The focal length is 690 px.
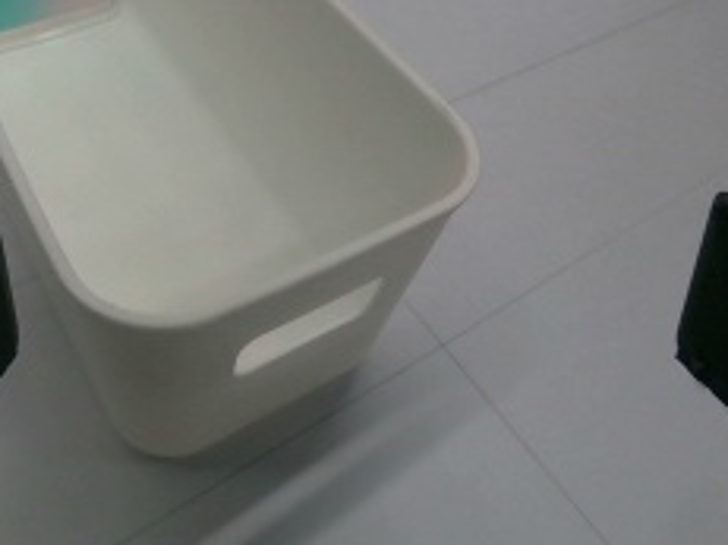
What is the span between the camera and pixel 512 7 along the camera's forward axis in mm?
363

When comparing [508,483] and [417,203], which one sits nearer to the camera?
[417,203]

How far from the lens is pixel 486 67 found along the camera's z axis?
33.1 cm

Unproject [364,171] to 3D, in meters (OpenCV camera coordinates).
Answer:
(0.000, -0.029, 0.200)

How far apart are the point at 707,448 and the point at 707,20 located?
25.8 centimetres

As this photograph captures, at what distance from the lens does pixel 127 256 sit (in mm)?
234

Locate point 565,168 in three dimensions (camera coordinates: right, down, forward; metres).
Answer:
(0.086, -0.045, 0.303)

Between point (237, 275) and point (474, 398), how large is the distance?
0.091 meters

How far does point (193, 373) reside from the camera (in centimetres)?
14.4

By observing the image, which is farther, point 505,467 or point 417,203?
point 505,467

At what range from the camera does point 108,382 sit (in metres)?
0.155

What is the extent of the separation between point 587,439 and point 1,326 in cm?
19.7

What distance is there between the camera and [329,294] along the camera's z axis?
5.82 inches

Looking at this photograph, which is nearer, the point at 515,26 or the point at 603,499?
the point at 603,499

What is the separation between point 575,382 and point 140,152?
182mm

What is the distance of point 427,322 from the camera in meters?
0.244

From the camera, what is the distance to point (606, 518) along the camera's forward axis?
8.59 inches

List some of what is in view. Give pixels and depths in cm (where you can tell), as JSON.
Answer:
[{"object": "bin", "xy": [263, 212], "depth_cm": 25.6}, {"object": "slot handle", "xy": [307, 329]}]
